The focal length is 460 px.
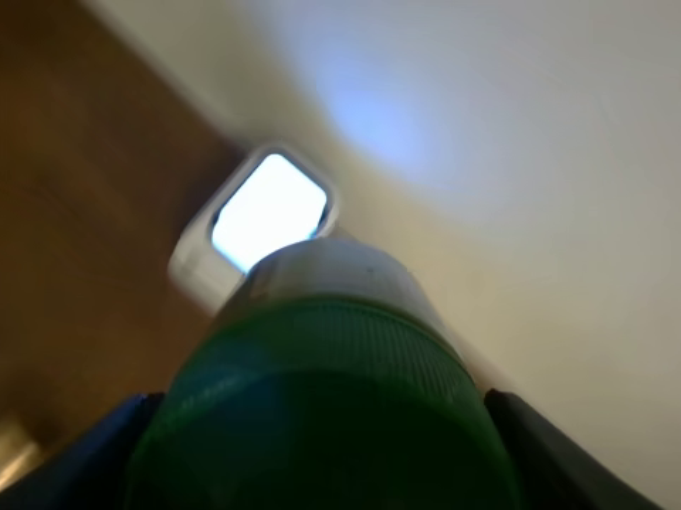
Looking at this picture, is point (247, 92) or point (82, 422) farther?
point (247, 92)

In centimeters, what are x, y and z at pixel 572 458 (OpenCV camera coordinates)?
(3.2, 2.9, 6.6)

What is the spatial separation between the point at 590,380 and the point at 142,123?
0.490 m

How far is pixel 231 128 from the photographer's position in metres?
0.465

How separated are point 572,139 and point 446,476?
0.291 metres

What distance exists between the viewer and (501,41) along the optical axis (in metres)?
0.285

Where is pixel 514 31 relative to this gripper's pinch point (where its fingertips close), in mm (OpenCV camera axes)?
(109, -167, 183)

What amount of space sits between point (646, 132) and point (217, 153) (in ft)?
1.154

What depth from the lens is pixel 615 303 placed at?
364 mm

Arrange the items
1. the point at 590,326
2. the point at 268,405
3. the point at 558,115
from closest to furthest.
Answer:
the point at 268,405, the point at 558,115, the point at 590,326

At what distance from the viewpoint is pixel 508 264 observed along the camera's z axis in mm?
400

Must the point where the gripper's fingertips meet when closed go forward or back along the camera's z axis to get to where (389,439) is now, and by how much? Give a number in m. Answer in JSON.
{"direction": "back", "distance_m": 0.027}

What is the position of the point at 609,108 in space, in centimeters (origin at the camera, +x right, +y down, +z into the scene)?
(15.8, -8.7, 28.0)

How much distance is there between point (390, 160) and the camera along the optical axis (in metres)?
0.390

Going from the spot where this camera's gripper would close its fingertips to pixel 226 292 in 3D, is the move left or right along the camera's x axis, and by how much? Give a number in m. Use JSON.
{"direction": "left", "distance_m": 0.089}

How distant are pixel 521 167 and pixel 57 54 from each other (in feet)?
1.411

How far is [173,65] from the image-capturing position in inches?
18.00

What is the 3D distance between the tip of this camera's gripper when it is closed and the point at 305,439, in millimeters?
28

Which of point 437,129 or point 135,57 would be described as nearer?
point 437,129

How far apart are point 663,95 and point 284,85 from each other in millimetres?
265

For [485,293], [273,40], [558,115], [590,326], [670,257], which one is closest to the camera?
[558,115]

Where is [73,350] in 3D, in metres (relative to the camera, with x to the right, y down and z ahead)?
(-0.212, 0.076, 0.351)

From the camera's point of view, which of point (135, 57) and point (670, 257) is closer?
point (670, 257)

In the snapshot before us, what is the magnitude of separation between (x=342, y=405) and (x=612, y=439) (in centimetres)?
51.7

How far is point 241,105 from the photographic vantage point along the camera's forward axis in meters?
0.435

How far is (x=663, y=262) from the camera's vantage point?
0.326 m

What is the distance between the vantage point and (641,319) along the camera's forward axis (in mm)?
360
